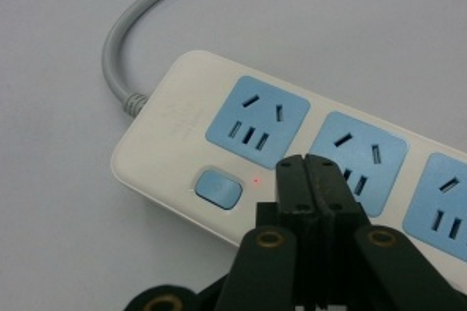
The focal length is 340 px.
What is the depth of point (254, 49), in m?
0.19
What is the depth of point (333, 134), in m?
0.14
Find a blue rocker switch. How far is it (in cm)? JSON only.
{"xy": [218, 188], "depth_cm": 13.5}
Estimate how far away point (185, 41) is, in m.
0.20
